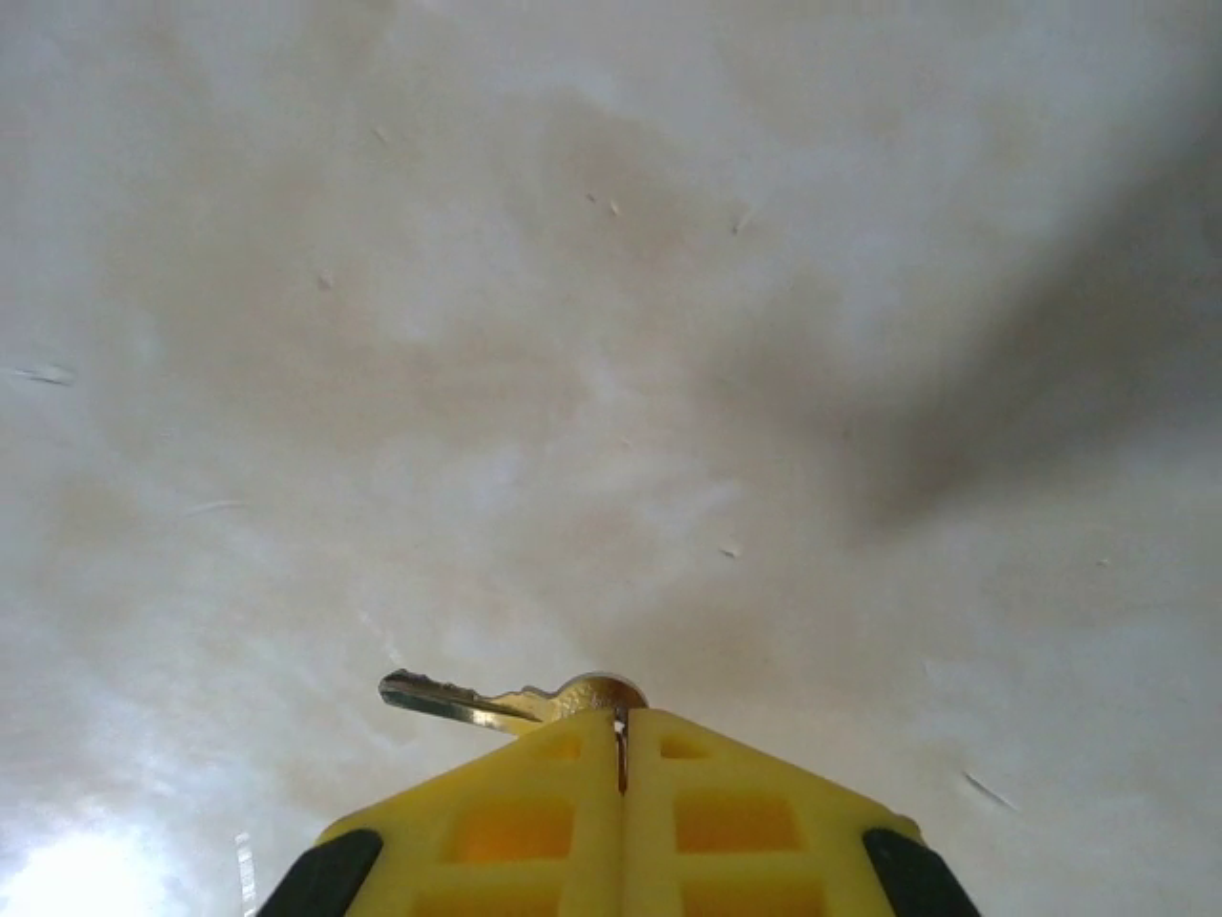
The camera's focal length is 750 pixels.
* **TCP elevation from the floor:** 20 mm
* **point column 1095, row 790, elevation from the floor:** 0 mm
